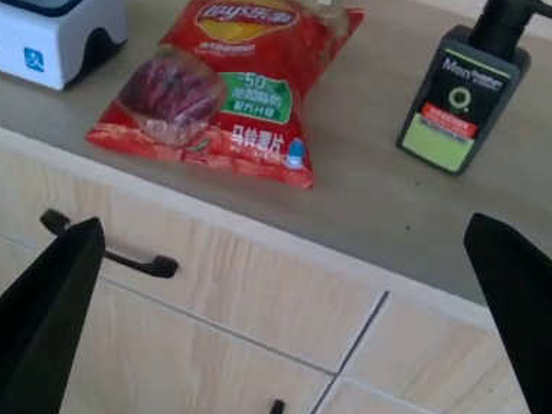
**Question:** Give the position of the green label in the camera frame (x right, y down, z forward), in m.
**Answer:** (0.004, -0.106, 0.333)

